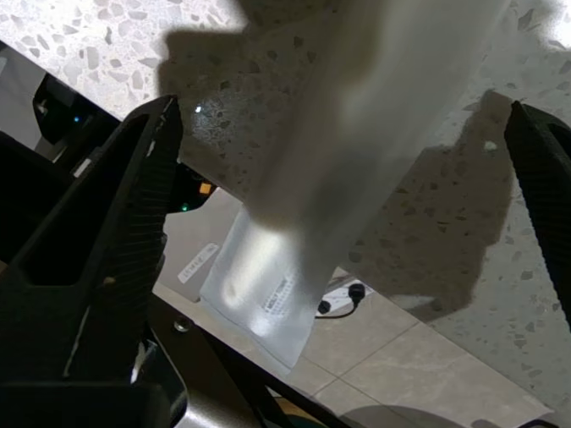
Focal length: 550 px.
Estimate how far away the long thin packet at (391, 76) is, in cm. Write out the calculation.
Real size: about 3.5 cm
Edge pixels: (329, 44), (452, 108)
Size in the image = sqrt((452 - 329)^2 + (108 - 44)^2) = 139 px
Distance from the camera = focal length * real size / size in the image = 550 * 3.5 / 139 = 13.8 cm
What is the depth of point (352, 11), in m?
0.13
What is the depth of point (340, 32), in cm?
13.5
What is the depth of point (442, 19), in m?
0.13
